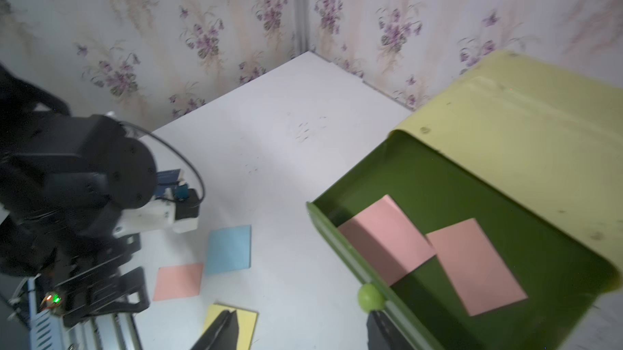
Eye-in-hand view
Query: An arrow in the image starts at the pink sticky note near (485, 283) and ends at the light blue sticky note near (227, 257). Ignoring vertical movement, which way does it point, right or left?
A) right B) left
Result: B) left
Query: To check whether a tray fits between them, you run a ruler from the pink sticky note near (485, 283) toward the light blue sticky note near (227, 257). Which way in the picture does it point, right or left?
A) left B) right
Result: A) left
